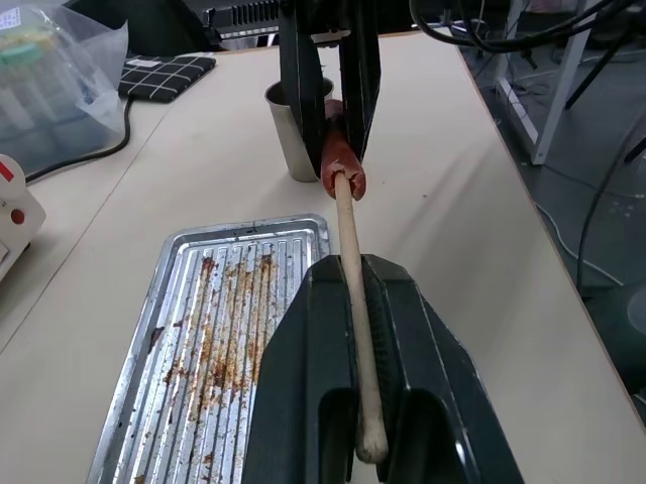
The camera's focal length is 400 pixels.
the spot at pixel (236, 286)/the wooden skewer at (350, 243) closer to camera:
wooden skewer at (350, 243)
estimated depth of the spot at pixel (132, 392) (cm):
25
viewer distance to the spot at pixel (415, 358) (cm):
6
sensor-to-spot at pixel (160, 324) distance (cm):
28
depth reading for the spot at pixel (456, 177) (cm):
36
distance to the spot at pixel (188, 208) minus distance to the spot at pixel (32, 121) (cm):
-7
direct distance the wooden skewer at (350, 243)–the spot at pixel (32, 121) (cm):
52
